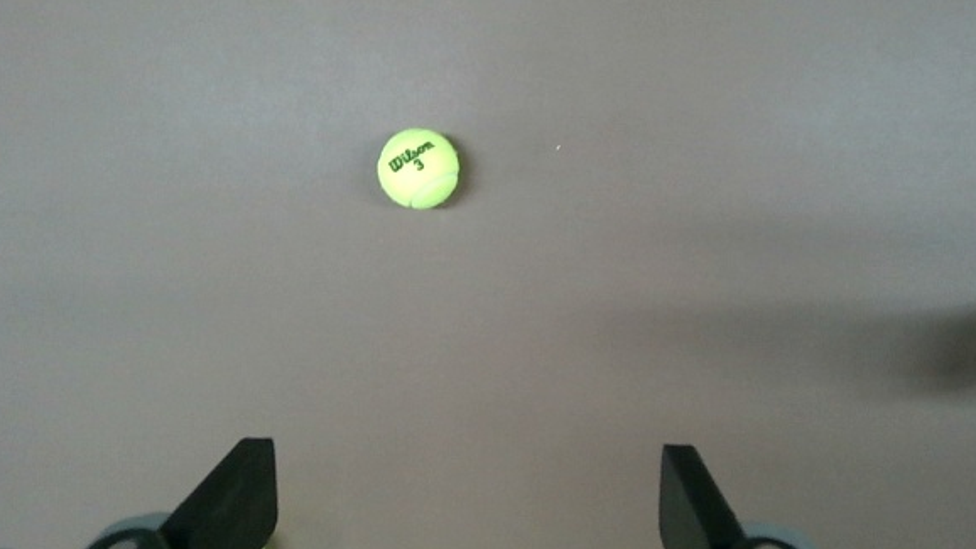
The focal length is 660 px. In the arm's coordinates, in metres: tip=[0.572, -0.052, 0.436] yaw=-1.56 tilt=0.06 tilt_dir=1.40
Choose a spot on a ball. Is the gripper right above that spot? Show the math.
Ball: at (421, 163)
Going straight down, the gripper lands at: (527, 263)
Gap right in the picture ≈ -0.084 m
Gap up in the picture ≈ 0.093 m
Picture right, in the arm's axes = (cos(yaw), sin(yaw)) = (cos(-1.56), sin(-1.56)) = (0.011, -1.000)
Picture up, in the arm's axes = (-sin(yaw), cos(yaw)) = (1.000, 0.011)
Move = gap right · picture right + gap up · picture up = -0.084 · (0.011, -1.000) + 0.093 · (1.000, 0.011) = (0.092, 0.085) m
New position = tip + move = (0.572, -0.052) + (0.092, 0.085) = (0.664, 0.033) m
Length of the move = √(0.092² + 0.085²) = 0.125 m
Lined up (within 0.02 m)? 0.125 ≥ 0.02, so no
